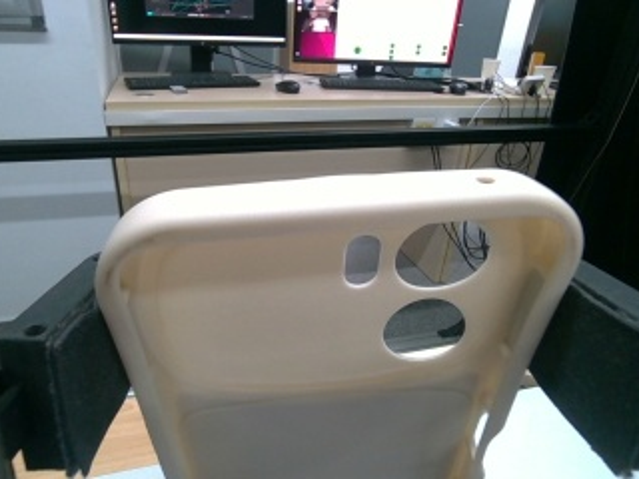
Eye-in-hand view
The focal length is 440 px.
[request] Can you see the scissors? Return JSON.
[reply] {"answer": false}
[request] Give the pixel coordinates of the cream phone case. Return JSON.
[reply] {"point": [338, 330]}
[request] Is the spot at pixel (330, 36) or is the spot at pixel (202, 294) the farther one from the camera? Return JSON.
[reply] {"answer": "spot at pixel (330, 36)"}
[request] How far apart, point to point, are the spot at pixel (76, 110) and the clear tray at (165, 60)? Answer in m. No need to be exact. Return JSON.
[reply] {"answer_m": null}
